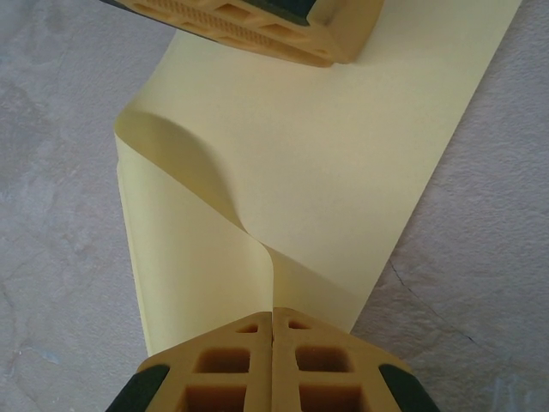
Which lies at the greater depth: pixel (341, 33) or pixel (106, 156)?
pixel (106, 156)
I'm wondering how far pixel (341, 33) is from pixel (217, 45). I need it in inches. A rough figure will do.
2 inches
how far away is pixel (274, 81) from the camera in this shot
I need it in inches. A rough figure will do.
4 inches
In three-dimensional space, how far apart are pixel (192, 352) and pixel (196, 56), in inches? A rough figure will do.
4 inches
